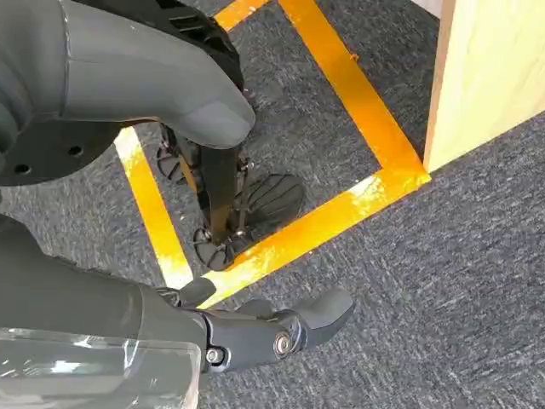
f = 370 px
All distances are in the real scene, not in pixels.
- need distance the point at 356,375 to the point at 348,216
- 26.0 centimeters
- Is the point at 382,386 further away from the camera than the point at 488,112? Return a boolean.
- true
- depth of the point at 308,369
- 61.2 centimeters
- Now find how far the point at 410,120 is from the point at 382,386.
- 44.3 centimeters
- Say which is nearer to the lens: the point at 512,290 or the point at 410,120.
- the point at 512,290
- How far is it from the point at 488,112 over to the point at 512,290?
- 26.5 centimeters
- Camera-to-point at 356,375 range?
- 58.9 centimeters
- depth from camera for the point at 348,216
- 65.2 centimeters
